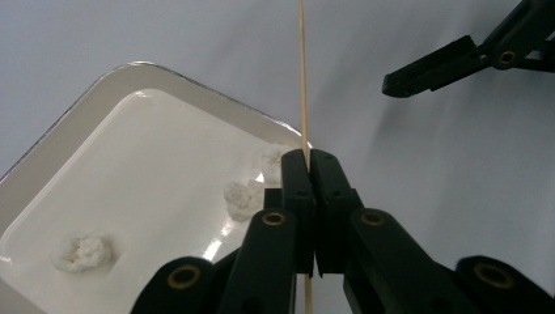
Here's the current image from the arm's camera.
Identify whichever of the spot at pixel 60,33 and the small white tray near 98,85 lies farther from the camera. Answer: the spot at pixel 60,33
For this image, determine the depth of the spot at pixel 340,242. Answer: ~76 mm
What's the range from the camera to the spot at pixel 159,172? Answer: ~169 mm
Is the spot at pixel 87,12 less than 170 mm out from the lens? Answer yes or no. Answer: no
depth of the spot at pixel 358,186 Answer: ~166 mm
How much larger is the depth of the spot at pixel 515,85 than that of the spot at pixel 236,291? Answer: ~140 mm
